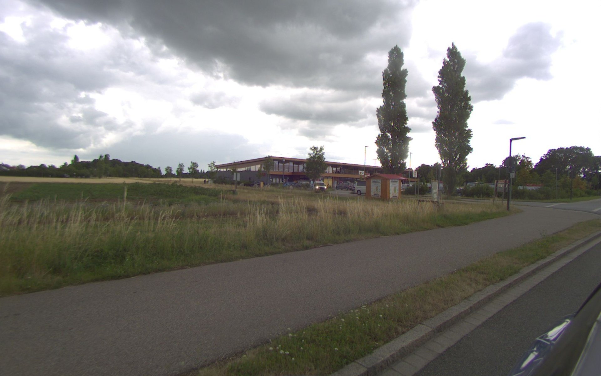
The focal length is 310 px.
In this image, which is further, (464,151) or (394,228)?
(464,151)

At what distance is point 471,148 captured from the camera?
102ft

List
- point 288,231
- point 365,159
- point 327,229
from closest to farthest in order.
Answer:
point 288,231, point 327,229, point 365,159

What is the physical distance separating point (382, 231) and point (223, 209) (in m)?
9.68

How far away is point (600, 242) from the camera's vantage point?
27.6 ft

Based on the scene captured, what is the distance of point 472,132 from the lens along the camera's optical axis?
99.7 feet

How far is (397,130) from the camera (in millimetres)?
36382

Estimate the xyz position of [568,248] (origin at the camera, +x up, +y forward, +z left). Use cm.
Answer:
(-137, 685, -599)

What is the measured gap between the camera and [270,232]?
7.65m

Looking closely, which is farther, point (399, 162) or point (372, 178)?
point (399, 162)

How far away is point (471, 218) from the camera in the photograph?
13205 mm

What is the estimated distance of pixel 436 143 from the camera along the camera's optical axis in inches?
1238

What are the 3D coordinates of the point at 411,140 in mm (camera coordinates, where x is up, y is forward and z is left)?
(4974, 37020, -13717)

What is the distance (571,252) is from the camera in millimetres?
6978

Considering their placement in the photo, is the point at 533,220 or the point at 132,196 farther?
the point at 132,196

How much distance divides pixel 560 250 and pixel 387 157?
3095 centimetres

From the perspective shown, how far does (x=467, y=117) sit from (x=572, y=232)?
2337cm

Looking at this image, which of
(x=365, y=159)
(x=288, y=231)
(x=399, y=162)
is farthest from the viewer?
(x=365, y=159)

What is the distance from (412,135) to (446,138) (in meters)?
6.47

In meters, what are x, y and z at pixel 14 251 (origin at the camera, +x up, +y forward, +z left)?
(-0.99, 4.78, 4.34)

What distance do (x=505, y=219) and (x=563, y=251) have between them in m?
7.87

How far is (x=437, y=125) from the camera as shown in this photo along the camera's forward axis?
31.5 m

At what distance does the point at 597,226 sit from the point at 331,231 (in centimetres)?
976
